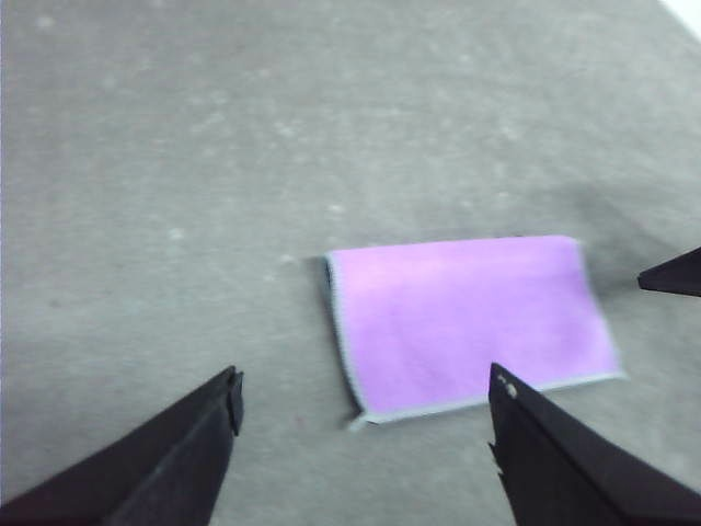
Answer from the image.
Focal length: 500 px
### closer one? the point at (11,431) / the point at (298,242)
That would be the point at (11,431).

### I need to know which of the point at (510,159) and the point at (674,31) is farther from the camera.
I'd go with the point at (674,31).

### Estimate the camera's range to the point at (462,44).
Depth: 24.2 inches.

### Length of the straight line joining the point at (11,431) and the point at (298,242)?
About 8.1 inches.

